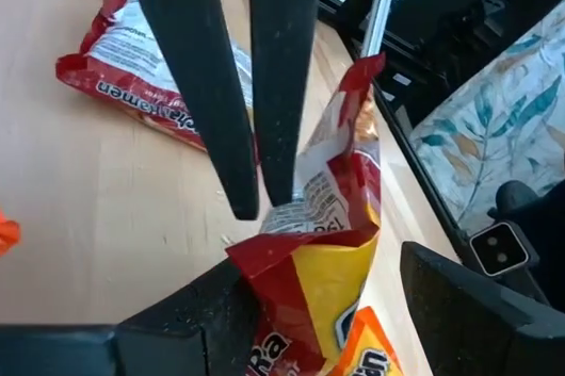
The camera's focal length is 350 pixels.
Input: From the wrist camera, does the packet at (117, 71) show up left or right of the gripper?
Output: Pretty sure it's left.
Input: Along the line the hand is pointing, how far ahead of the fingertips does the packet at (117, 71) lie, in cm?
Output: About 12.1 centimetres.
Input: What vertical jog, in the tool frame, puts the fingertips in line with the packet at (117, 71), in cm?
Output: Go 5.4 centimetres up.
